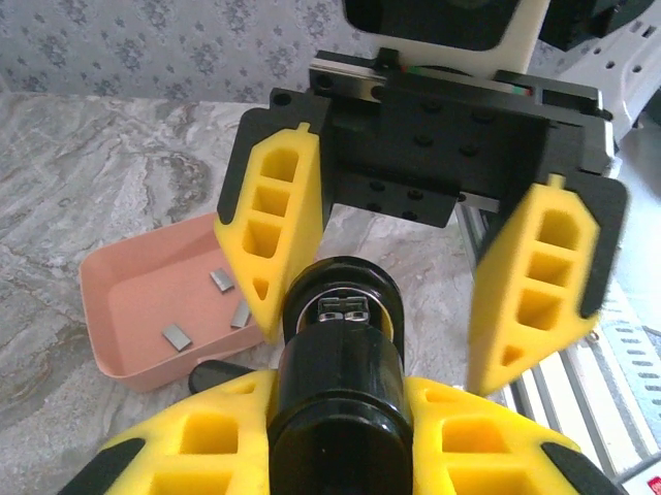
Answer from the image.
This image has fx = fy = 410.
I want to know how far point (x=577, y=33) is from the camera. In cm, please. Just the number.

19.2

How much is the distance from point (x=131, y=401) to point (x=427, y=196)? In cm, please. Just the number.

27.4

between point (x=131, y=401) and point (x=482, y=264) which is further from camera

point (x=131, y=401)

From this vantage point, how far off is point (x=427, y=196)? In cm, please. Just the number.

16.1

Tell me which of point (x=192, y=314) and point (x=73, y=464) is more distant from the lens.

point (x=192, y=314)

